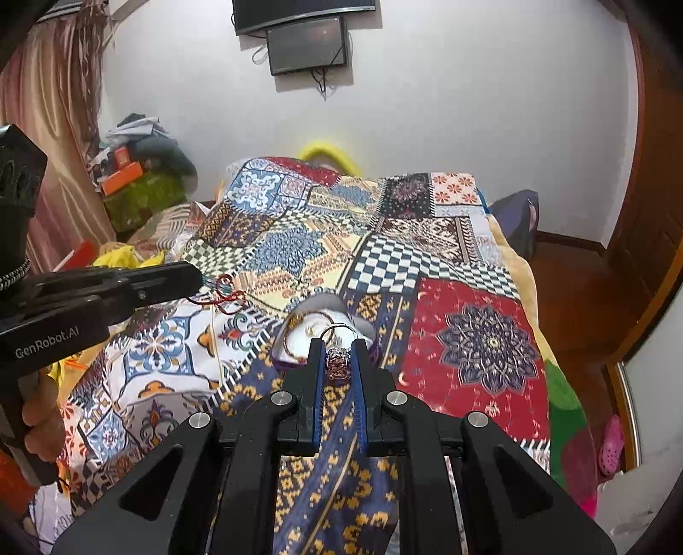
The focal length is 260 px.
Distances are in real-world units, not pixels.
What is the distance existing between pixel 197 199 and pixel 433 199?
167.7cm

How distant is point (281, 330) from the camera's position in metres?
0.263

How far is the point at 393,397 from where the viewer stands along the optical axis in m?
0.078

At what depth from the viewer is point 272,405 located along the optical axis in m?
0.074

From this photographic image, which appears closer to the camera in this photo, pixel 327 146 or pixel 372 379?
pixel 372 379

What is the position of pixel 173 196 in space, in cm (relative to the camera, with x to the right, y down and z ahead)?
(-109.4, -59.1, 150.8)

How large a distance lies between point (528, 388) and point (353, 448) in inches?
6.76

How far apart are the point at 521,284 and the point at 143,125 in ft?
6.631

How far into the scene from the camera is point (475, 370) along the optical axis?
21.1 centimetres

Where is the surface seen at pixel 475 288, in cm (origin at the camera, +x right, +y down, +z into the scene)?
(19.3, 0.8, 32.0)

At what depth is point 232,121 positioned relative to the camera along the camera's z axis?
1.274 meters

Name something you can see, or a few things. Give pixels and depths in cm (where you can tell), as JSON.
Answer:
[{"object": "heart-shaped jewelry box", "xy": [318, 304], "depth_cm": 29.0}, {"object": "wooden floor", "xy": [567, 273]}, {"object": "dark monitor", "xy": [305, 44]}, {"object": "bedspread", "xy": [469, 341], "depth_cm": 23.8}, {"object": "red cord bracelet", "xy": [222, 294]}, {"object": "ornate ring", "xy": [337, 363]}]

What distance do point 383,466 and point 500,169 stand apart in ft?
5.027

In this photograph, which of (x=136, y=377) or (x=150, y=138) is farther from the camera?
(x=150, y=138)

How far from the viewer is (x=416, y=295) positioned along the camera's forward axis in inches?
11.94

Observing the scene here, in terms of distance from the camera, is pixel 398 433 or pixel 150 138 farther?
pixel 150 138

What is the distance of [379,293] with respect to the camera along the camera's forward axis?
32.1 cm

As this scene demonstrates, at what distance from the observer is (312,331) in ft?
0.873
